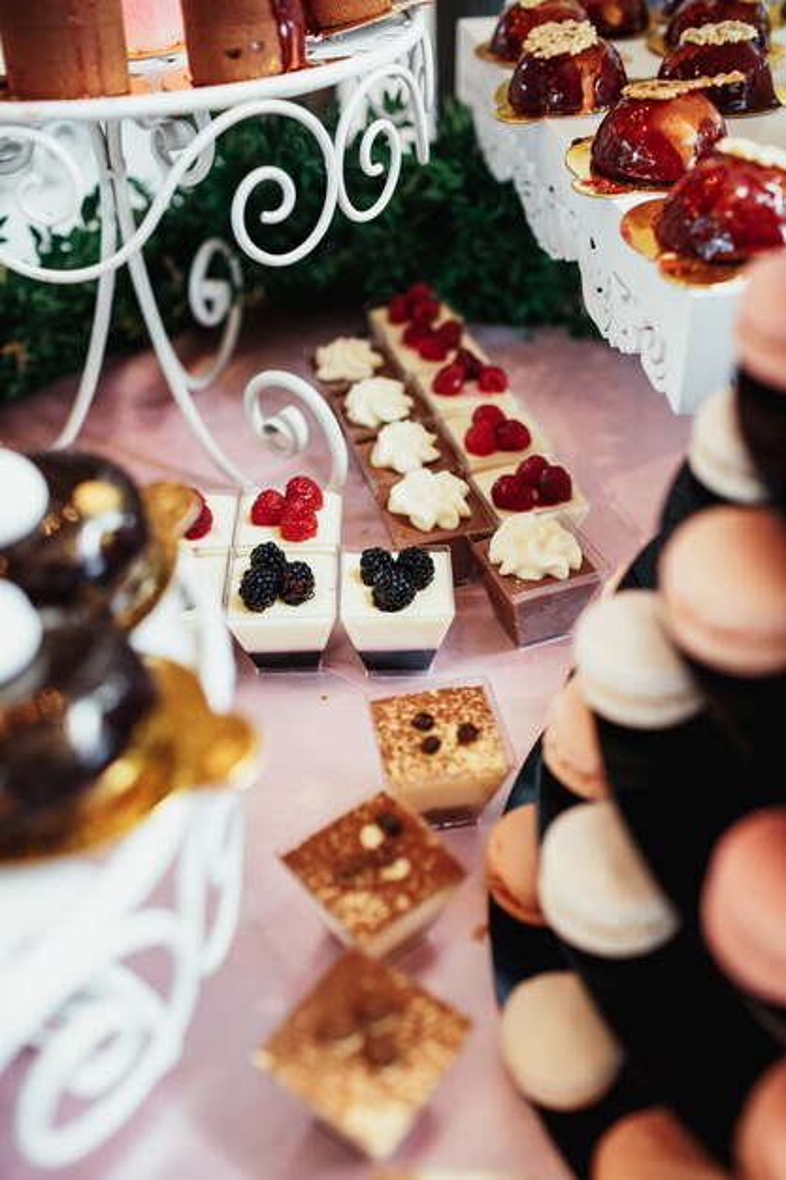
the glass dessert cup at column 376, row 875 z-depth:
60.1 cm
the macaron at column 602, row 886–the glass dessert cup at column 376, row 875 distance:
9.6 cm
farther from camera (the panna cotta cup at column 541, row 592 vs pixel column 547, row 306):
Pixel column 547, row 306
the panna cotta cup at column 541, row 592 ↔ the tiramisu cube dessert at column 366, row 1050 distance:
23.7 cm
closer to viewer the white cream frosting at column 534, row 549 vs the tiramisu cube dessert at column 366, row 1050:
The tiramisu cube dessert
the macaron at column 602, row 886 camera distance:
53.2 cm
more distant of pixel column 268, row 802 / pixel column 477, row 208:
Pixel column 477, row 208
